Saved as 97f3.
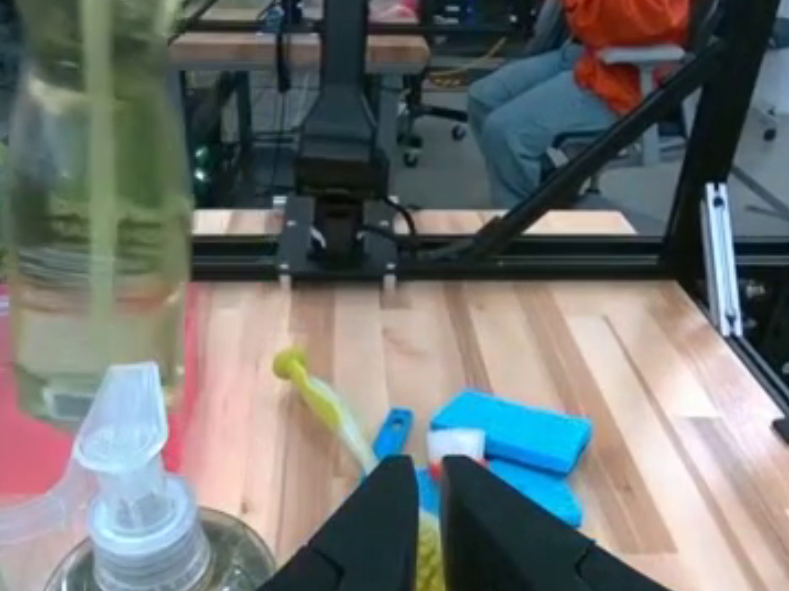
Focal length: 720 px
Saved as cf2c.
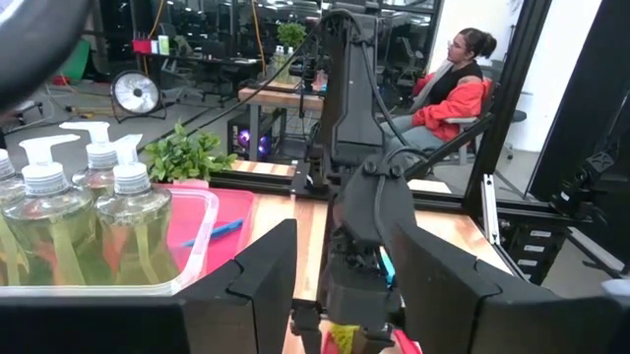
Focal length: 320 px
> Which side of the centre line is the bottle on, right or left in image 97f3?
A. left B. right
A
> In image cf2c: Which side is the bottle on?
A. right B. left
B
